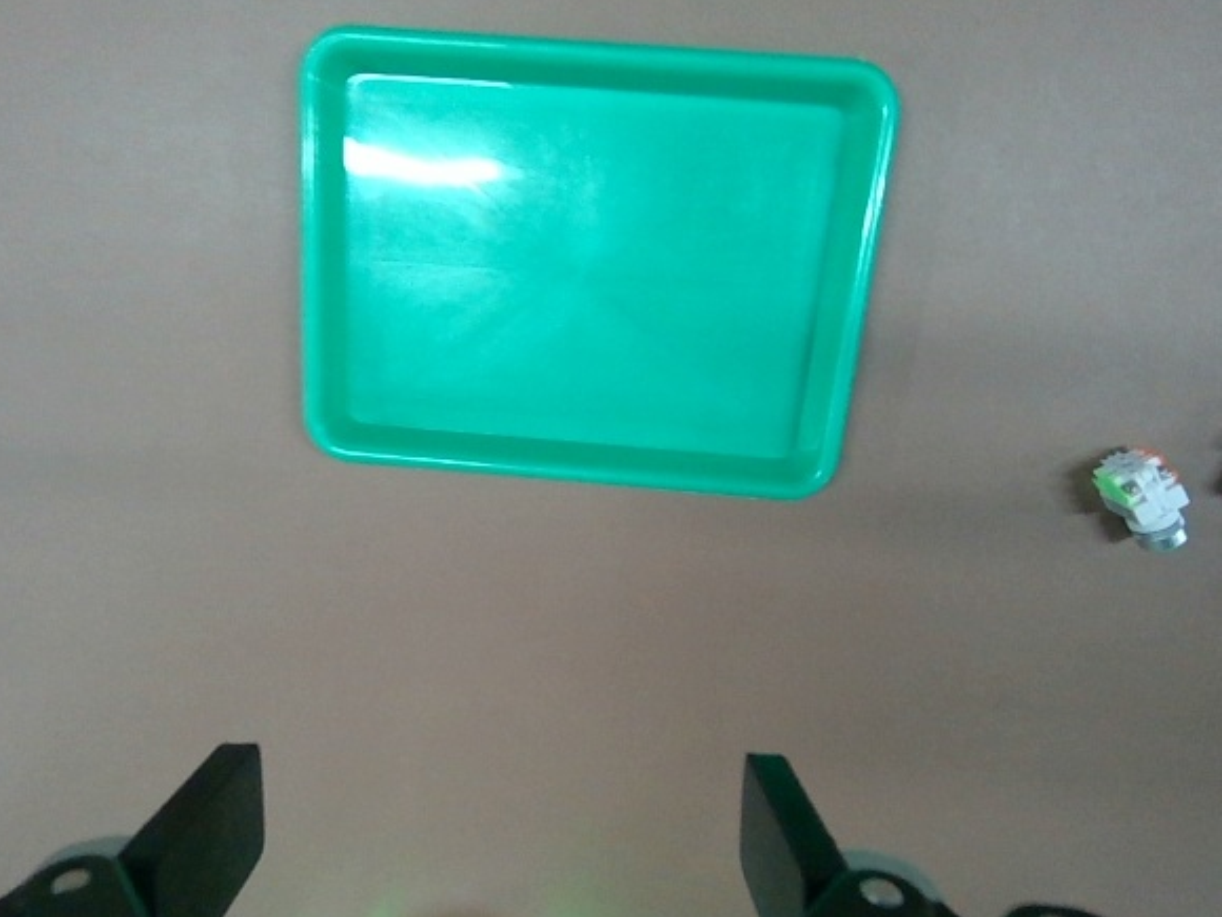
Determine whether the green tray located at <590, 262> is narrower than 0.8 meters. Yes.
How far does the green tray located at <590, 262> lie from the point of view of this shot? 50.3 centimeters.
